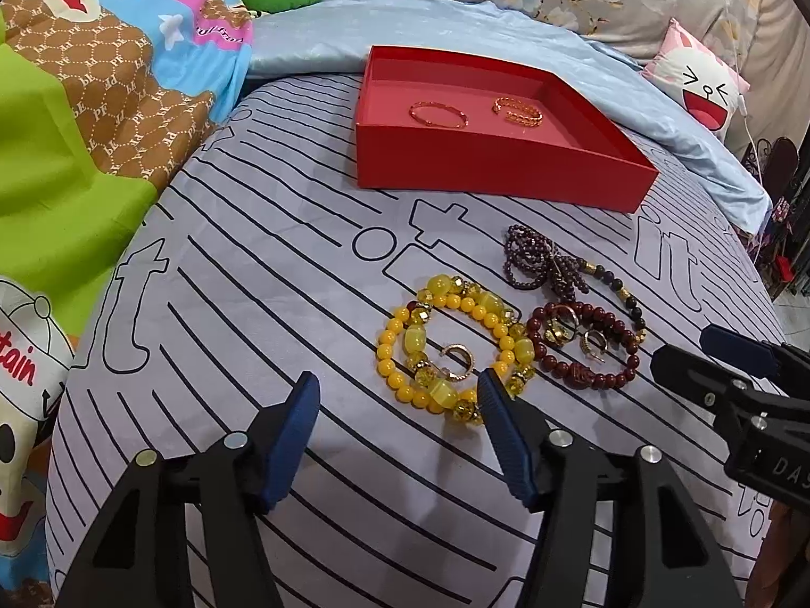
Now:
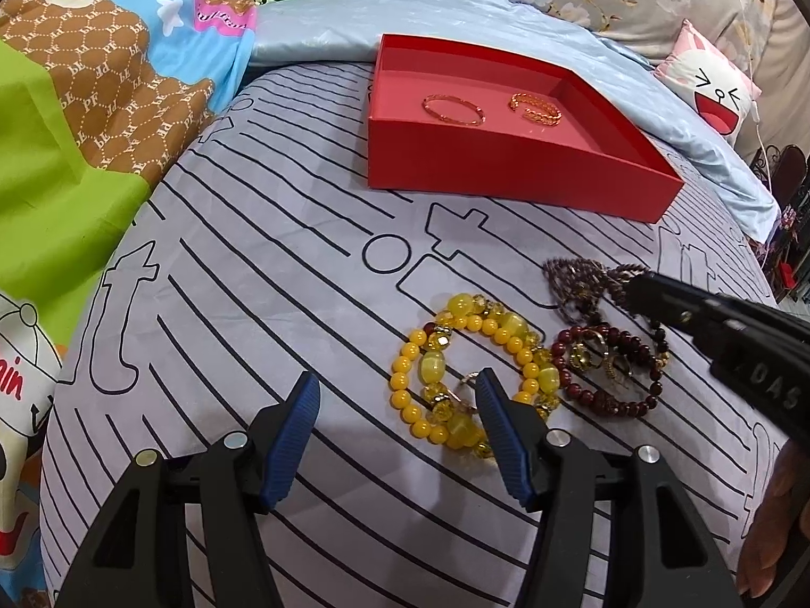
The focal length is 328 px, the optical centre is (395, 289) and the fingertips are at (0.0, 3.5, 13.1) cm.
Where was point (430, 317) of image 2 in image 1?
[412, 297]
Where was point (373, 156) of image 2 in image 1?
[362, 159]
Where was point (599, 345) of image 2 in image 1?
[572, 320]
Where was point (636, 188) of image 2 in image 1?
[614, 181]
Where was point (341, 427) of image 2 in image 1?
[333, 394]
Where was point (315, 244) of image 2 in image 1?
[310, 237]
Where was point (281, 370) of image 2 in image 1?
[280, 344]
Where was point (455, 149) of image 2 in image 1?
[435, 150]
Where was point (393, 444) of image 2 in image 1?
[379, 408]
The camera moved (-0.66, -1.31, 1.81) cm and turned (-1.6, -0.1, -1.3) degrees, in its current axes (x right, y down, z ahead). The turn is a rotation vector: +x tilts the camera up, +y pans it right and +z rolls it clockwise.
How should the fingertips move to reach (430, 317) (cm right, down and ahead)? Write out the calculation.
Match in image 1: (412, 297)
Lens distortion: small
Without the rotation = (412, 297) rotated by (1.6, 0.1, 1.3) degrees = (412, 288)
Parallax in y = 288 − 317 = -29 px
Pixels from centre = 288 − 289 = -1 px
Depth = (focal length × move down − pixels from centre × move ahead) / parallax = (328 × (-1.31) − (-1) × 1.81) / (-29) = (-429.68 − (-1.81)) / (-29) = -427.87 / (-29) = 14.8 cm
Right of the camera = (x − centre x) × depth / focal length = (430 − 395) × 14.8 / 328 = 1.6 cm
Down from the camera = (y − centre y) × depth / focal length = (317 − 289) × 14.8 / 328 = 1.3 cm
Offset = (right, down, depth) − fingertips = (1.6, 1.3, 14.8) − (0.0, 3.5, 13.1) = (1.6, -2.2, 1.7) cm
If I closed now, would that point be between the fingertips? no
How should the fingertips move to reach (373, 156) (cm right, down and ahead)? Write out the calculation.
Match in image 1: (362, 159)
Lens distortion: small
Without the rotation = (362, 159) rotated by (1.6, 0.1, 1.3) degrees = (365, 148)
Parallax in x = 365 − 373 = -8 px, too small to triangulate
Depth ≈ 17.3 cm
Right of the camera ≈ -1.2 cm
Down from the camera ≈ -7.5 cm
Offset = (right, down, depth) − fingertips = (-1.2, -7.5, 17.3) − (0.0, 3.5, 13.1) = (-1.2, -11.0, 4.2) cm
If I closed now, would that point be between the fingertips? no
